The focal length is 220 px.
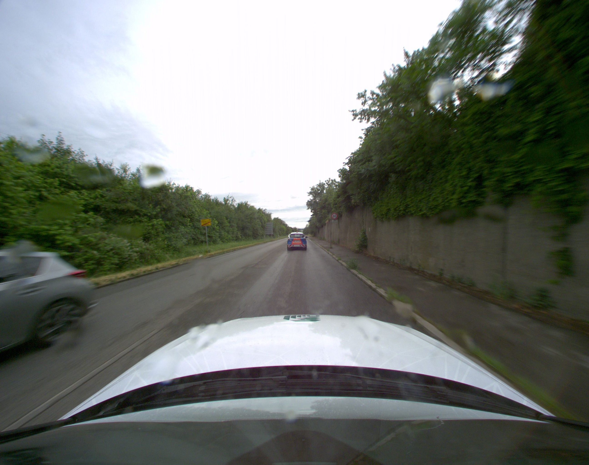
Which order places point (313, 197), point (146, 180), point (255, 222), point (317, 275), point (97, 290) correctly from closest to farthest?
1. point (97, 290)
2. point (317, 275)
3. point (146, 180)
4. point (313, 197)
5. point (255, 222)

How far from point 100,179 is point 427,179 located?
20990 millimetres

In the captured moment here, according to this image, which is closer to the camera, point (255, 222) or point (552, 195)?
point (552, 195)

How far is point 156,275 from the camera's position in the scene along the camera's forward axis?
30.7 feet

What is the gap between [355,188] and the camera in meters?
14.0

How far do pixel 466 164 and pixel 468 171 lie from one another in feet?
0.63

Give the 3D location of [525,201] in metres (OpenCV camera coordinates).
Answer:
(4.13, -0.53, 4.00)

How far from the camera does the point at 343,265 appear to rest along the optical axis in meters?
9.38

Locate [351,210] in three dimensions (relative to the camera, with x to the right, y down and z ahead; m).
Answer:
(4.55, -1.74, 19.01)

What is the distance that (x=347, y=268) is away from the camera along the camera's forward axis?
8.91 meters

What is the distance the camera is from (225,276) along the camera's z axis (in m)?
7.85

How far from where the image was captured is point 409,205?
7954 mm

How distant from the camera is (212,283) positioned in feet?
22.7

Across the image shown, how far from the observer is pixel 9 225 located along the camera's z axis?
26.4 feet

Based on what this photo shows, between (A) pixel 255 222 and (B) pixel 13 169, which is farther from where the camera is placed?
(A) pixel 255 222

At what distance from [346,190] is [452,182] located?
41.1ft

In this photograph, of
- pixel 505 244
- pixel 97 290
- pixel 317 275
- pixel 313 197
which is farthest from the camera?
pixel 313 197

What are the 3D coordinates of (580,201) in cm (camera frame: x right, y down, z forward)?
(423, -45, 330)

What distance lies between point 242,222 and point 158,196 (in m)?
22.9

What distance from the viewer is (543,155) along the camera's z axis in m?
3.63

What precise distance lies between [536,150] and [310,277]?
233 inches

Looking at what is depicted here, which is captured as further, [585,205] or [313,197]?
[313,197]

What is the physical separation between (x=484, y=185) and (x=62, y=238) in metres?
13.2
